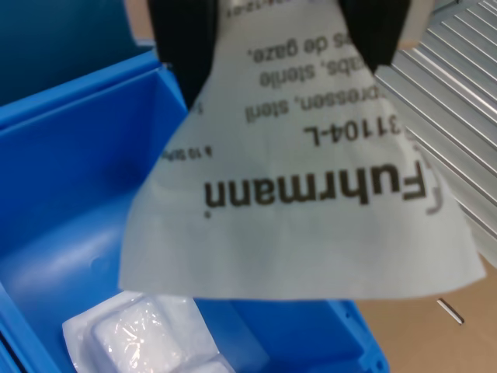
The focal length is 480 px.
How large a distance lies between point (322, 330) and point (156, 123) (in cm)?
16.9

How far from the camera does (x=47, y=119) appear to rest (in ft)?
0.838

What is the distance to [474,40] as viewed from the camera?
69.6 cm

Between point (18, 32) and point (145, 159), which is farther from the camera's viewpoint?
point (145, 159)

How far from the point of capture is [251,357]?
34.1 cm

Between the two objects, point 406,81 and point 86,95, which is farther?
point 406,81

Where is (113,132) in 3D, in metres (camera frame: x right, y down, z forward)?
(-0.089, -0.034, 0.310)

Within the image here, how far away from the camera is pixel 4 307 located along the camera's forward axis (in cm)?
21.0

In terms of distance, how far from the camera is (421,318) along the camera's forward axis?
16.22 inches

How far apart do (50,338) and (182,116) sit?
0.541 ft

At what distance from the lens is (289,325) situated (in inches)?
12.21

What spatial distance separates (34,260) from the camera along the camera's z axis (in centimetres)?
32.5

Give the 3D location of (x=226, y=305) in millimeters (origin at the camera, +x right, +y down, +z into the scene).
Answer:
(-18, 89, 358)

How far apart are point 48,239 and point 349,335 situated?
0.210 m

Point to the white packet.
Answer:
(311,195)

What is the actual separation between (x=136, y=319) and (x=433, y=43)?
0.563 m

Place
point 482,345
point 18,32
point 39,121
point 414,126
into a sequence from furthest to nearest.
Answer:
point 414,126, point 482,345, point 18,32, point 39,121

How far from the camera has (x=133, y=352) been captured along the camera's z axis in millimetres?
295
